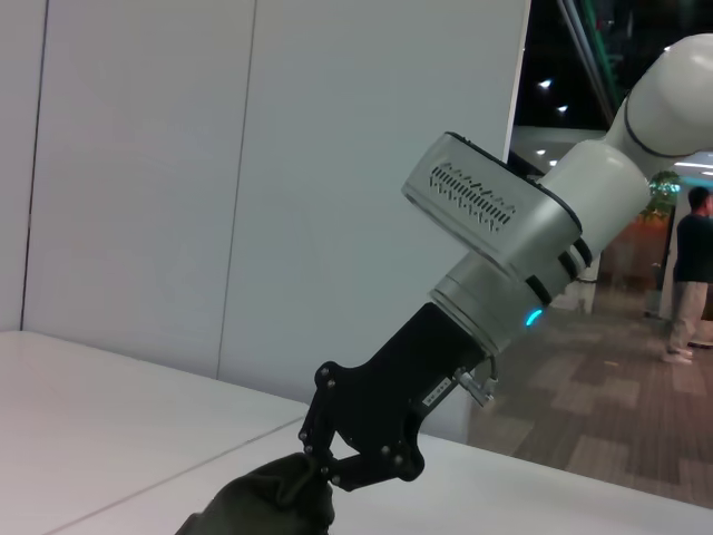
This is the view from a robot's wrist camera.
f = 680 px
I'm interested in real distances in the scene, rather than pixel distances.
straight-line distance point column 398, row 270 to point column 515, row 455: 2142 millimetres
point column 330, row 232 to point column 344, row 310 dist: 111 millimetres
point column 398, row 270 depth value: 913 millimetres
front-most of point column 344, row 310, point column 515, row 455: Point column 344, row 310
